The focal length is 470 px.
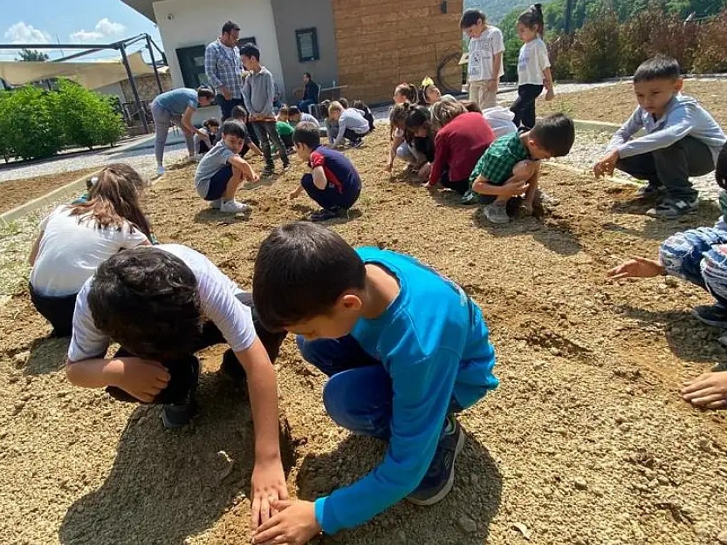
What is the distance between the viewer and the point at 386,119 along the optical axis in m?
10.9

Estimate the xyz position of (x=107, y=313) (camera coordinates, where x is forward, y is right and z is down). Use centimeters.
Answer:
(132, -76, 12)

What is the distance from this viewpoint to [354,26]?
13.5 meters

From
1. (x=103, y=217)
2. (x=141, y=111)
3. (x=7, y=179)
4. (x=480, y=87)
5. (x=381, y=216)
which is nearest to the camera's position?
(x=103, y=217)

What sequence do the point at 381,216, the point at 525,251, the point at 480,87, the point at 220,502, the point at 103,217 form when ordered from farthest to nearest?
the point at 480,87, the point at 381,216, the point at 525,251, the point at 103,217, the point at 220,502

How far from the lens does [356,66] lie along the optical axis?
1378 cm

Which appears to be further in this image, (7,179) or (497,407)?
(7,179)

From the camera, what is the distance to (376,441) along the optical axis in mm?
1722

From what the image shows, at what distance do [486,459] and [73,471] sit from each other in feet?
5.09

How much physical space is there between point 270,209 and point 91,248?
2.62 meters

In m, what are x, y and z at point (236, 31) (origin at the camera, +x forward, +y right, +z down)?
(7.01, -1.96, -3.71)

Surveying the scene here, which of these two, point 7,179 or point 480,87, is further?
point 7,179

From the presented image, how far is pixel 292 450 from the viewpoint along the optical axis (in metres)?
1.71

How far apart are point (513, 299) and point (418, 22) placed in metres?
13.2

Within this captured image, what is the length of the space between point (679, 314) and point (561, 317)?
19.5 inches

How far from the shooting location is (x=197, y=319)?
1.44 metres

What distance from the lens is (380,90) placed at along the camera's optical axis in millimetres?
14118

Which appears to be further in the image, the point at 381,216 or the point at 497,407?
the point at 381,216

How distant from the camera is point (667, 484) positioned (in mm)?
1504

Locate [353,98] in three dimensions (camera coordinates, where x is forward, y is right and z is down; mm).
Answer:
(14052, -321, -5259)

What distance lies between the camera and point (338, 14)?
13.3 metres

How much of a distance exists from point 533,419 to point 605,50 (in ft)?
49.8

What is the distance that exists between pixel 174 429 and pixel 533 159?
2.92 metres
